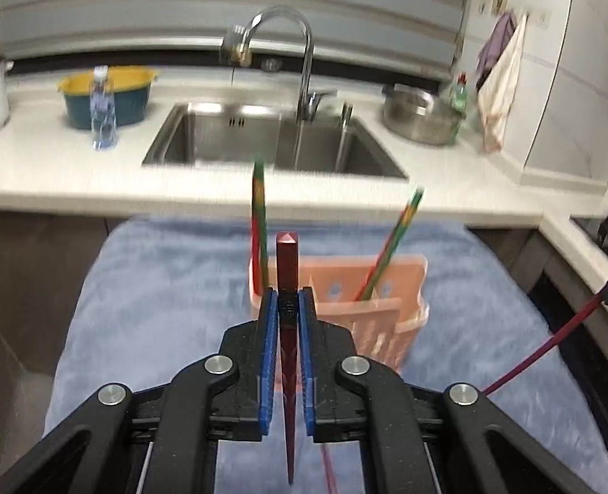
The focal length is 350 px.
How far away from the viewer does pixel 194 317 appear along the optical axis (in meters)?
0.441

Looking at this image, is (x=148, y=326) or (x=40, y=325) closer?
(x=148, y=326)

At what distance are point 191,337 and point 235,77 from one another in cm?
88.8

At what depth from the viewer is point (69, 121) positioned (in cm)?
75.4

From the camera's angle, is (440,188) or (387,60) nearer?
(440,188)

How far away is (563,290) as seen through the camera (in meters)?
0.703

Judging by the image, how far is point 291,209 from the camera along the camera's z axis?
0.609 m

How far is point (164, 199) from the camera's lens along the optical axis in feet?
1.825

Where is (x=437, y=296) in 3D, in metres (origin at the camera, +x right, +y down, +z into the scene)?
(0.211, 0.083, 0.523)

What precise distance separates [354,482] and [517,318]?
0.391 meters

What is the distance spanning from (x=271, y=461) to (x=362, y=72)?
3.809 feet

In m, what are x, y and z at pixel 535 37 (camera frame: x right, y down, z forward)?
(0.663, -0.553, 0.682)

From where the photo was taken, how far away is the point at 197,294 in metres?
0.475

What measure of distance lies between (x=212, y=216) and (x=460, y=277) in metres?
0.447

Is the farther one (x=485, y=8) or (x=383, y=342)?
(x=485, y=8)

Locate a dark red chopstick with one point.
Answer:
(287, 261)

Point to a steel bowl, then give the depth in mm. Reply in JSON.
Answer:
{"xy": [417, 113], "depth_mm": 891}

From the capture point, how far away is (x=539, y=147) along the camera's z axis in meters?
0.790

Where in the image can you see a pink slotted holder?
(392, 292)

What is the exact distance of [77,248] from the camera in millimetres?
598

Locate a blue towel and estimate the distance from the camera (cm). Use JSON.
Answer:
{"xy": [151, 292], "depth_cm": 46.1}

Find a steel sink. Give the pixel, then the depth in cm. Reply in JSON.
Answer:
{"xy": [264, 139], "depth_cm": 102.2}
